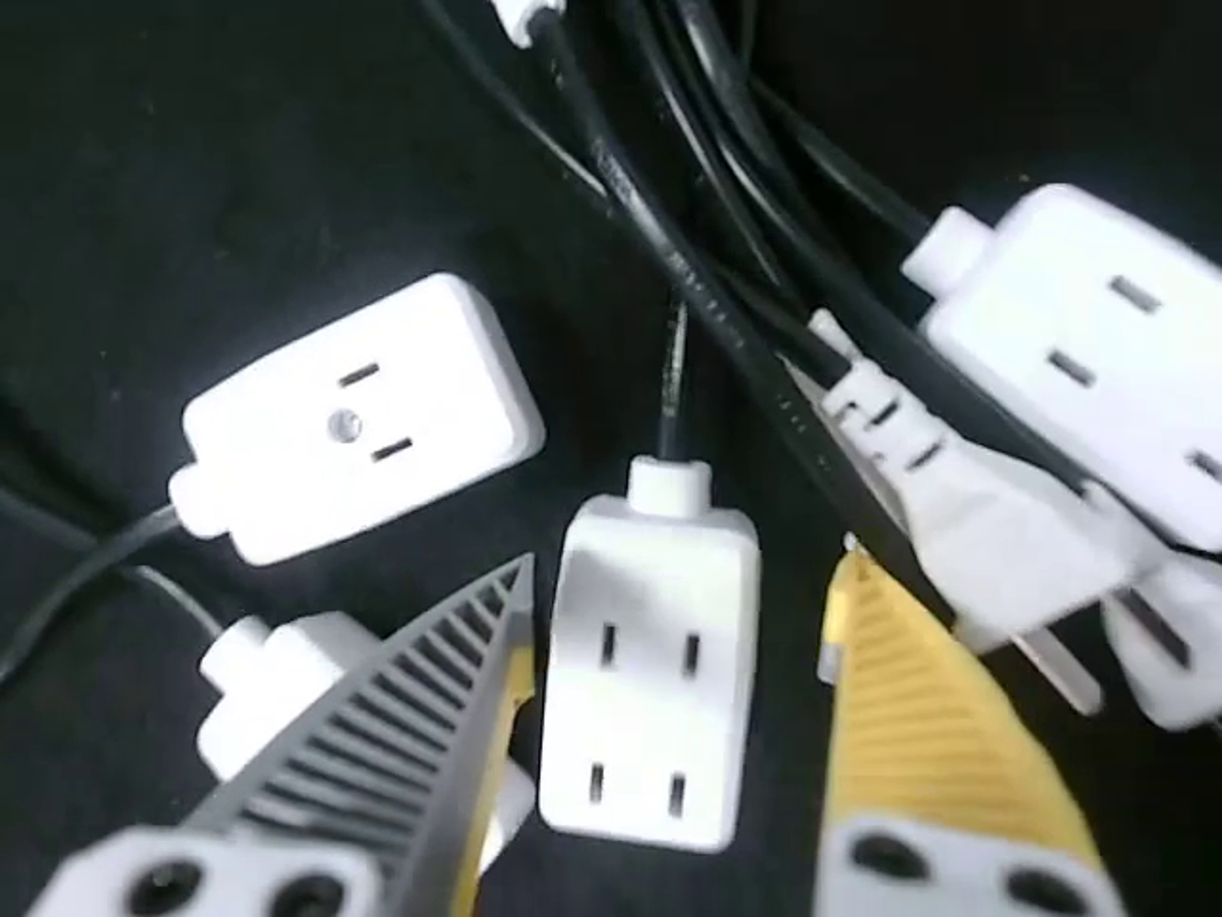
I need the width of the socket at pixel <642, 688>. 30 millimeters
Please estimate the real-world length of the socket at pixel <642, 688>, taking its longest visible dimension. 55 millimeters
